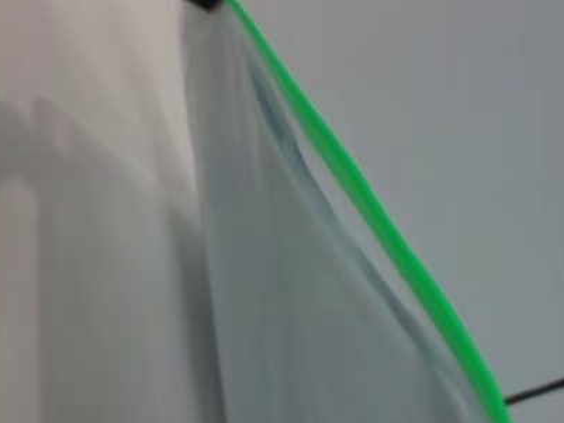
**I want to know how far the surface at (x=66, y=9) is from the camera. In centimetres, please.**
42.2

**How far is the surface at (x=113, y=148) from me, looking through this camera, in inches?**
15.9

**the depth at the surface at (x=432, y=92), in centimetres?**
48.1

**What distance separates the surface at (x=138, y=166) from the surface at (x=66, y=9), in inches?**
3.3

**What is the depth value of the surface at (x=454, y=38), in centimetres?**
47.9

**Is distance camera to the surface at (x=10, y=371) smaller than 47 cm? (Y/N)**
Y

